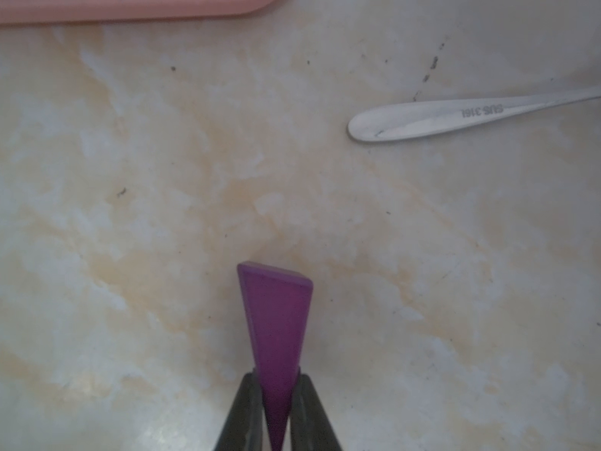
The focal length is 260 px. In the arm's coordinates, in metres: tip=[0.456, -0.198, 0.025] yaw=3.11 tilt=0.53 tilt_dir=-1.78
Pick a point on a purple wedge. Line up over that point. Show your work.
Purple wedge: at (276, 330)
Spot straight below the gripper: (268, 381)
Offset right in the picture ≈ 0.001 m
Offset up in the picture ≈ 0.019 m
Picture right, in the arm's axes = (cos(yaw), sin(yaw)) = (cos(3.11), sin(3.11)) = (-1.000, 0.032)
Picture up, in the arm's axes = (-sin(yaw), cos(yaw)) = (-0.032, -1.000)
Move = offset right * picture right + offset up * picture up = 0.001 * (-1.000, 0.032) + 0.019 * (-0.032, -1.000) = (-0.002, -0.019) m
Target = tip + move = (0.456, -0.198) + (-0.002, -0.019) = (0.454, -0.217) m
Distance to move = sqrt((-0.002)^2 + (-0.019)^2) = 0.019 m
Lined up to begin with (within 0.02 m)? 0.019 < 0.02, so yes
